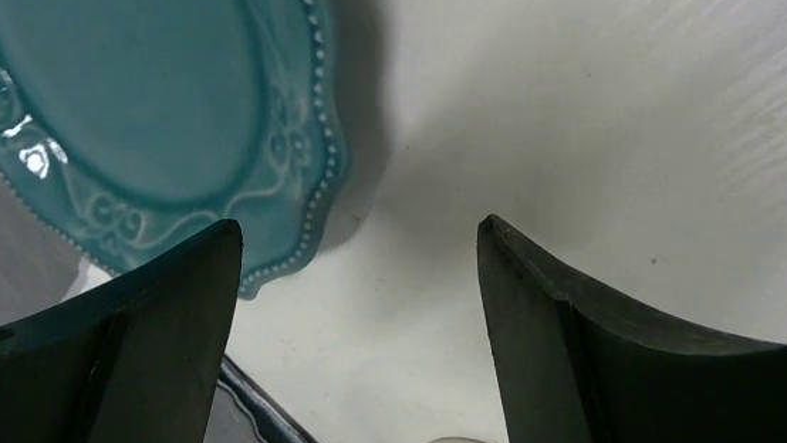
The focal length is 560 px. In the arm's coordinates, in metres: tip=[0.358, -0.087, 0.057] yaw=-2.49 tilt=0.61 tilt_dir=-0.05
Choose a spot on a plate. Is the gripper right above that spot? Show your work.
Plate: pixel (127, 39)
Where the gripper would land: (410, 173)
Gap right in the image ~ -0.103 m
Gap up in the image ~ 0.033 m
Image right, in the arm's axes = (cos(yaw), sin(yaw)) = (cos(-2.49), sin(-2.49)) = (-0.795, -0.606)
Image up, in the arm's axes = (-sin(yaw), cos(yaw)) = (0.606, -0.795)
Move = gap right * image right + gap up * image up = -0.103 * (-0.795, -0.606) + 0.033 * (0.606, -0.795) = (0.102, 0.036) m
New position = tip + move = (0.358, -0.087) + (0.102, 0.036) = (0.460, -0.051) m
Length of the move = sqrt(0.102**2 + 0.036**2) = 0.108 m
Lined up (within 0.02 m)? 0.108 >= 0.02, so no
